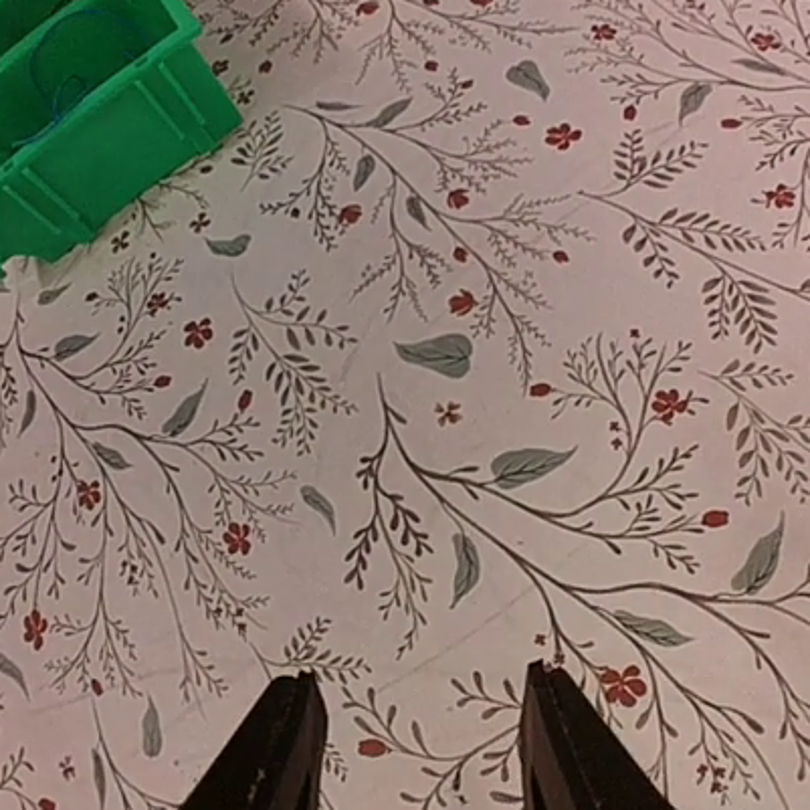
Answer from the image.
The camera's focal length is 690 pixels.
The gripper needs to line up with the green three-compartment bin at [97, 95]; what side-to-side move does that take (metres)?
Answer:
left by 0.156
How far in front of the end effector tip, along its axis, is the green three-compartment bin (metres)?
Answer:
0.270
Looking through the gripper camera, what's the vertical distance between the gripper's aim line and the green three-compartment bin (metres)?
Answer:
up by 0.072
